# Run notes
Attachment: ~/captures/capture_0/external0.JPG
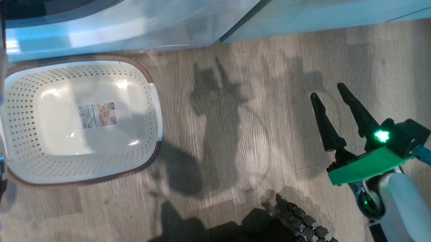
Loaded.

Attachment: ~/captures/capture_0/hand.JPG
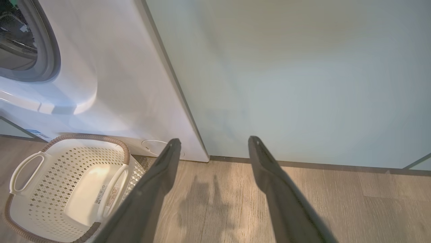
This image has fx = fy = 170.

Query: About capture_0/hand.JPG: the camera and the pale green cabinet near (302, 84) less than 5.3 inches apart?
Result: No
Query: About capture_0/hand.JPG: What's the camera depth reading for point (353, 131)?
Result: Approximately 9.4 inches.
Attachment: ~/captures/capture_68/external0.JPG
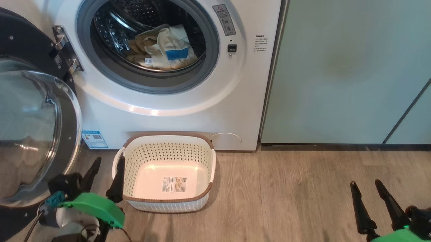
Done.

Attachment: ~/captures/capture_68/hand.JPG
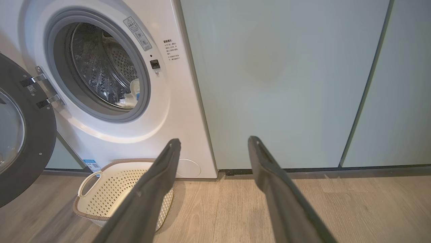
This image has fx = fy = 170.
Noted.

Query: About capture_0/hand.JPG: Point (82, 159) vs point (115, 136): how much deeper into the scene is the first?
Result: Point (82, 159) is farther by 3.6 inches.
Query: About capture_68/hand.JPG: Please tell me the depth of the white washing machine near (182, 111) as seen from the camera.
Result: Estimated at 18.8 inches.
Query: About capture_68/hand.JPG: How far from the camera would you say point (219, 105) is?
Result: It's 17.8 inches away.
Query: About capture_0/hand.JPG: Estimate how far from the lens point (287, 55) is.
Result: I'd say 6.2 inches.
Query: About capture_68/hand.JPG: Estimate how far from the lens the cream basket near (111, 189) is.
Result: Approximately 25.0 inches.
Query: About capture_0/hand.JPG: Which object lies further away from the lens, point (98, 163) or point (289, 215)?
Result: The farther one is point (98, 163).
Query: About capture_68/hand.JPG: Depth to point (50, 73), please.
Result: That's 18.9 inches.
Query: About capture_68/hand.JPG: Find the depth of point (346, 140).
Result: Maybe 18.4 inches.
